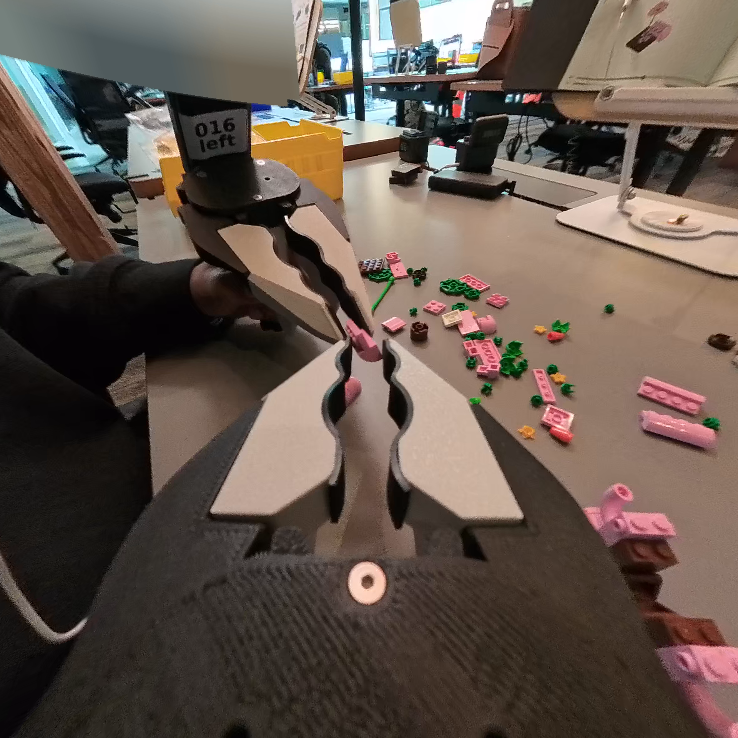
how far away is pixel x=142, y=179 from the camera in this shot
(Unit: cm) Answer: Pixel x=142, y=179 sits about 63.8 cm away.
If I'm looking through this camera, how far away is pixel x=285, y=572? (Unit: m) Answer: I'd estimate 0.051 m.
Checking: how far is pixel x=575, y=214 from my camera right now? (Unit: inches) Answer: I'd say 17.7 in.
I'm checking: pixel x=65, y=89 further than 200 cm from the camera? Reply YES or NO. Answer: YES
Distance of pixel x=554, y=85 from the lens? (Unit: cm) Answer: Close to 35.8 cm.
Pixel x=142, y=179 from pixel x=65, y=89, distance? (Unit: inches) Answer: Looks like 169.3 in.
